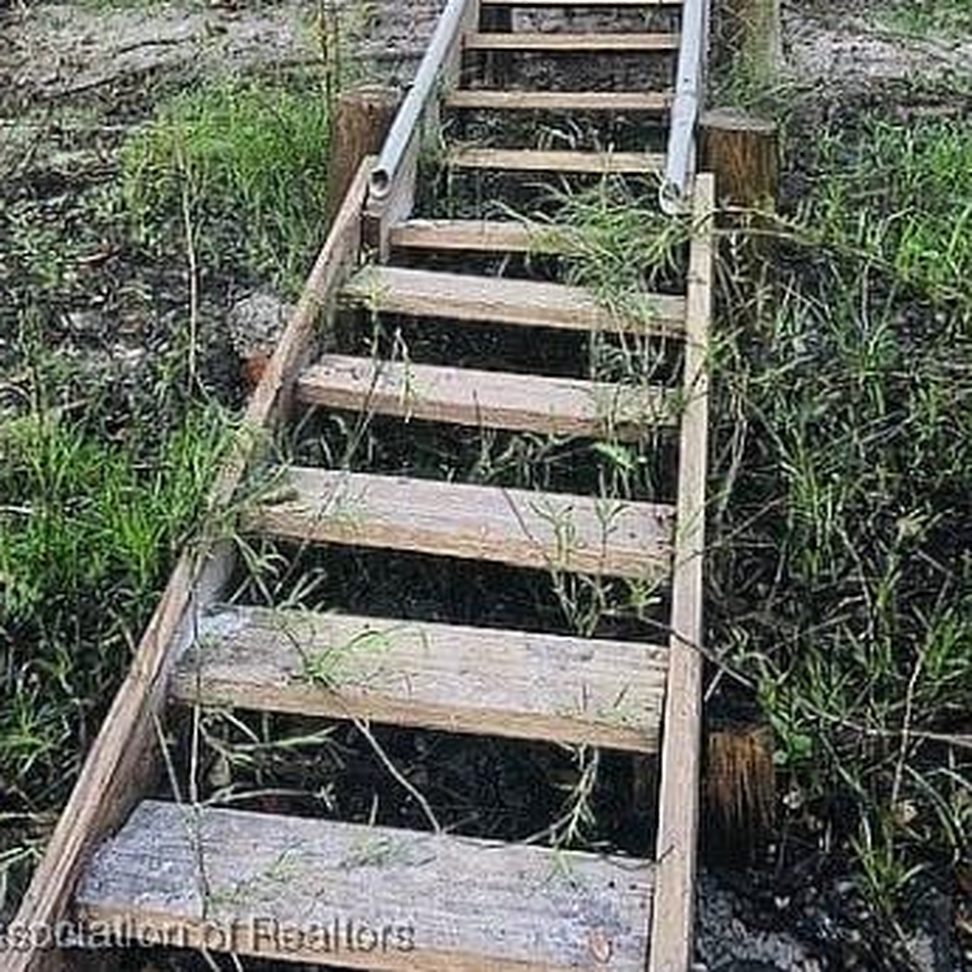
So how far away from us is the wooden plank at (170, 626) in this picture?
The camera is 367.1 centimetres from the wooden plank at (170, 626).

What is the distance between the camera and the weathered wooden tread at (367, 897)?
Roughly 329.7 centimetres from the viewpoint.

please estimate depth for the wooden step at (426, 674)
Somewhere near 362.0 centimetres.

